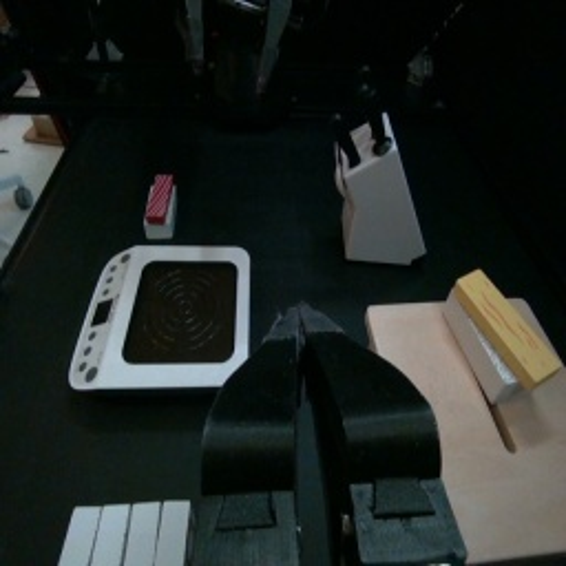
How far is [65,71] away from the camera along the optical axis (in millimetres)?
671

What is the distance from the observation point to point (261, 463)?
0.071m

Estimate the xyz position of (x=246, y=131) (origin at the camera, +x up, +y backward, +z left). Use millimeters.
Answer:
(194, -599, 66)

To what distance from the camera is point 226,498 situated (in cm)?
7.1

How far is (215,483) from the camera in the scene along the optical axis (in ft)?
0.234

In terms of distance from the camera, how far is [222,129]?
597 mm

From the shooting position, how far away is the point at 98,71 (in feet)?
2.278

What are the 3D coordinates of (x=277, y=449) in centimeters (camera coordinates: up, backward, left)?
(-2.6, -7.2, 0.2)

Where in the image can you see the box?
(505, 330)

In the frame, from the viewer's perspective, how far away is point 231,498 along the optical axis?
0.071 meters

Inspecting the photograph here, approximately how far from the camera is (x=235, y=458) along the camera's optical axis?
0.071 metres
